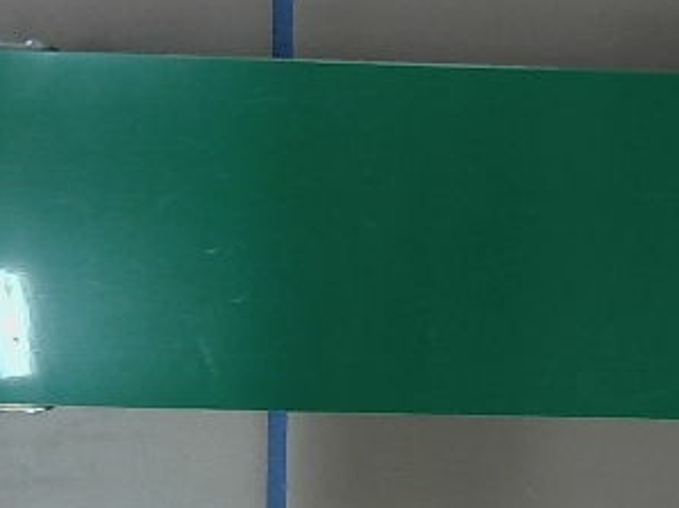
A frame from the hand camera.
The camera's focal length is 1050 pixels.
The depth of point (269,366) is forty-five centimetres.
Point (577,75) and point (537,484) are twenty-one centimetres apart.
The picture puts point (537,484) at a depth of fifty-three centimetres.
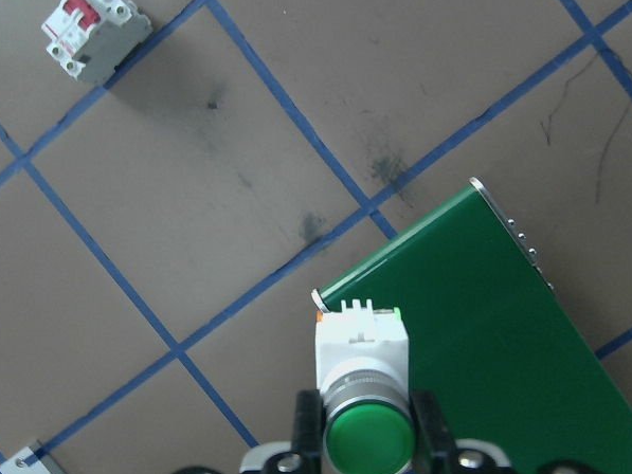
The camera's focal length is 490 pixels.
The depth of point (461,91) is forty-three centimetres.
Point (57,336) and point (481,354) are forty-one centimetres apart.
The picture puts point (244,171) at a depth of forty-six centimetres.
